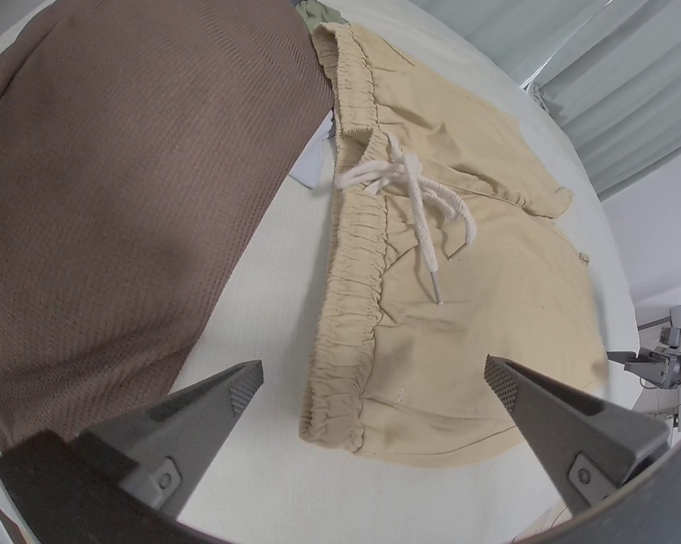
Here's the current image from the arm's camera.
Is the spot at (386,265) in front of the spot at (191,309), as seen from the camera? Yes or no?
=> no
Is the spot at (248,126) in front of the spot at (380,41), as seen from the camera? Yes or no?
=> yes
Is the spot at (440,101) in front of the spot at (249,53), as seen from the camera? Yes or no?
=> no
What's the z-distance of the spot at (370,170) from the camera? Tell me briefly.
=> From the lens, the spot at (370,170) is about 14.2 cm away.
